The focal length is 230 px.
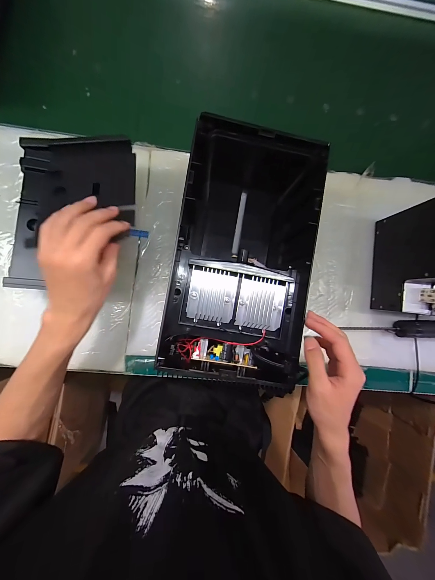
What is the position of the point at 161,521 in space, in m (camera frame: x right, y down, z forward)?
(-0.052, 0.214, 0.213)

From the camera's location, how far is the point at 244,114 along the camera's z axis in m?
0.471

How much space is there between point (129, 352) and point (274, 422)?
2.164 feet

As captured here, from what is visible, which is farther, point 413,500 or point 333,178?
point 413,500

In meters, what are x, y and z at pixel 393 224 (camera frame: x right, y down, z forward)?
(0.324, -0.120, 0.424)

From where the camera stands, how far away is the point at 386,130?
0.537m

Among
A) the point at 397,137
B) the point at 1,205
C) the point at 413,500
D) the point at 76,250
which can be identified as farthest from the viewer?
the point at 413,500

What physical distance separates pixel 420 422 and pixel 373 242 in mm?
882

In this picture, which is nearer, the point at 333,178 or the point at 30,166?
the point at 30,166

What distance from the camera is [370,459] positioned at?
41.74 inches

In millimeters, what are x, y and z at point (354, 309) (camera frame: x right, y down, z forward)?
(276, 38, 463)

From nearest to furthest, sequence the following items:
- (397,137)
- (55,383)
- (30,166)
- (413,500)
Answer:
(55,383) < (30,166) < (397,137) < (413,500)

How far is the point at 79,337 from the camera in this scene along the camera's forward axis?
0.275m

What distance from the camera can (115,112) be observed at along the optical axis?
1.523 feet

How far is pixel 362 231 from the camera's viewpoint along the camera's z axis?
1.554 feet

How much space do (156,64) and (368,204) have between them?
1.700 feet

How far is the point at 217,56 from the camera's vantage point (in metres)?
0.468

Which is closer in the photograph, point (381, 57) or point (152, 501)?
point (152, 501)

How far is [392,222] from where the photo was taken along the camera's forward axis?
42.6 centimetres

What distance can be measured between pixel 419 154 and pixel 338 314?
47.3 cm

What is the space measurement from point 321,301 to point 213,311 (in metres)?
0.242

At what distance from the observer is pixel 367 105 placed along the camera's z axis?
497 millimetres

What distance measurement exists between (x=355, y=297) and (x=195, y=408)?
38.3 cm
